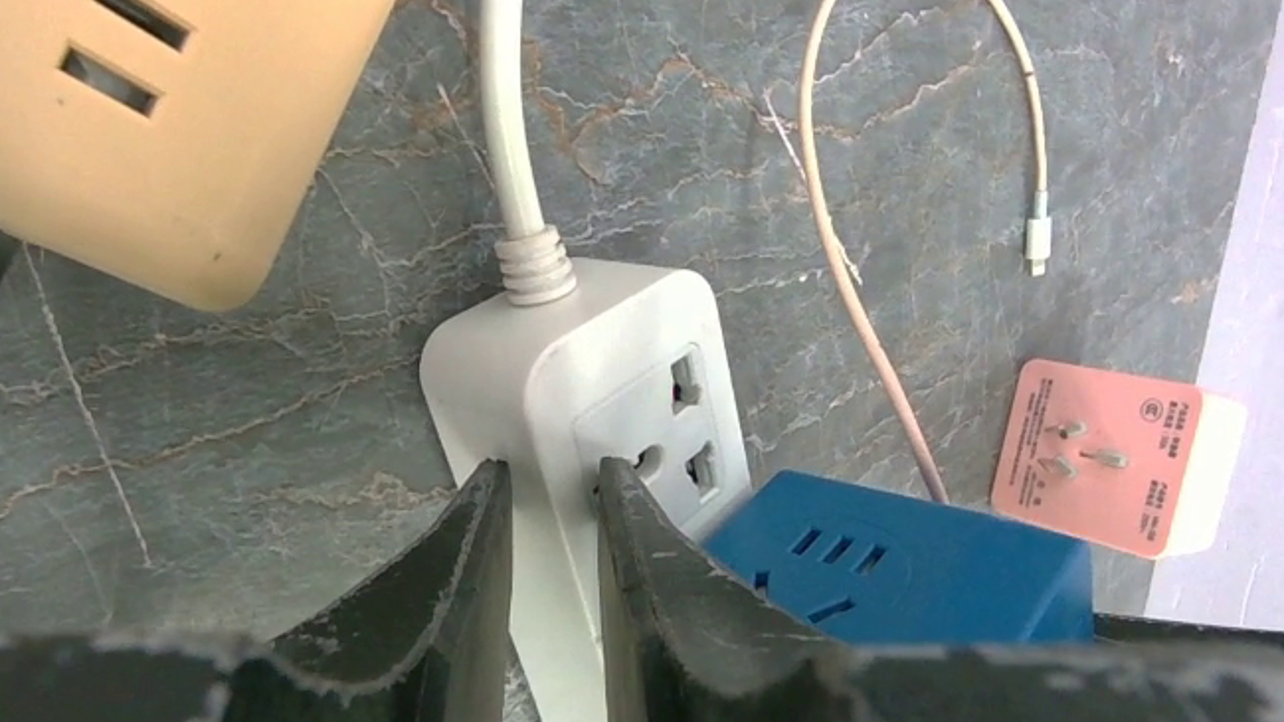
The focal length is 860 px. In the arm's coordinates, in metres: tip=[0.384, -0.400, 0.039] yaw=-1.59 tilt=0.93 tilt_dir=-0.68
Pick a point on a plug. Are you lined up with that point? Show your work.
Plug: pixel (582, 380)
Where the gripper would land if it went straight down: (552, 481)
Offset right in the image ≈ 0.001 m
Offset up in the image ≈ 0.018 m
Image right, in the arm's axes = (cos(yaw), sin(yaw)) = (cos(-1.59), sin(-1.59)) = (-0.019, -1.000)
Image up, in the arm's axes = (-sin(yaw), cos(yaw)) = (1.000, -0.019)
Move = offset right * image right + offset up * image up = 0.001 * (-0.019, -1.000) + 0.018 * (1.000, -0.019) = (0.018, -0.001) m
Target = tip + move = (0.384, -0.400) + (0.018, -0.001) = (0.402, -0.401) m
Length of the move = sqrt(0.018^2 + (-0.001)^2) = 0.018 m
Lined up (within 0.02 m)? 0.018 < 0.02, so yes
